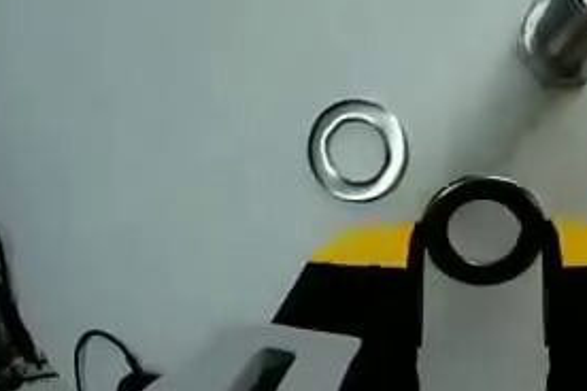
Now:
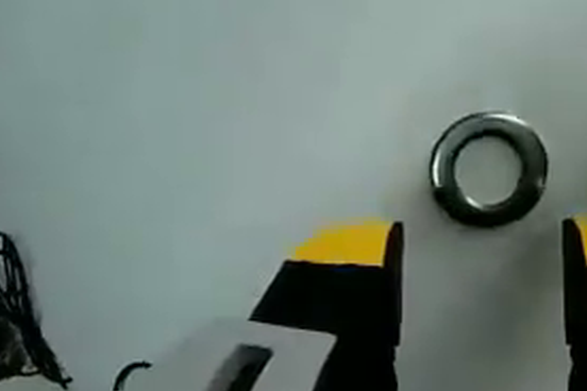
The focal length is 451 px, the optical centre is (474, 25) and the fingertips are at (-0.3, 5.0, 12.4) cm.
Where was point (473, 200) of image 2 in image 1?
[345, 178]
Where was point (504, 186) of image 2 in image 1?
[371, 166]
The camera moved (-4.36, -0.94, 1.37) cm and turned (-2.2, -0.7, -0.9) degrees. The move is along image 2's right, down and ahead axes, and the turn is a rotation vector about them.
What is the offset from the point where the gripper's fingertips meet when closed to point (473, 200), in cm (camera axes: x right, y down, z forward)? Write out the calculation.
Same point in image 1: (345, 178)
Lens distortion: noticeable, but triangulation still works here
With the camera's turn undone = (345, 178) rotated by (2.2, 0.7, 0.9) degrees = (350, 156)
Parallax in x = 350 - 473 = -123 px
Pixels from centre = 350 - 474 = -124 px
Depth = (focal length * move right - pixels from centre * move ahead) / parallax = (451 * (-4.36) - (-124) * 1.37) / (-123) = (-1966.36 - (-169.88)) / (-123) = -1796.48 / (-123) = 14.6 cm
Right of the camera: about 0.0 cm
Down from the camera: about 6.0 cm
Offset = (right, down, depth) - fingertips = (0.0, 6.0, 14.6) - (-0.3, 5.0, 12.4) = (0.3, 1.0, 2.2) cm
Is that point where the fingertips would close? no
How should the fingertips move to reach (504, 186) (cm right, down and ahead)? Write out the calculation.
Same point in image 1: (371, 166)
Lens distortion: small
With the camera's turn undone = (371, 166) rotated by (2.2, 0.7, 0.9) degrees = (376, 145)
Parallax in x = 376 - 504 = -128 px
Pixels from centre = 376 - 474 = -98 px
Depth = (focal length * move right - pixels from centre * move ahead) / parallax = (451 * (-4.36) - (-98) * 1.37) / (-128) = (-1966.36 - (-134.26)) / (-128) = -1832.1 / (-128) = 14.3 cm
Right of the camera: about 1.0 cm
Down from the camera: about 5.4 cm
Offset = (right, down, depth) - fingertips = (1.0, 5.4, 14.3) - (-0.3, 5.0, 12.4) = (1.3, 0.4, 1.9) cm
Is that point where the fingertips would close? no
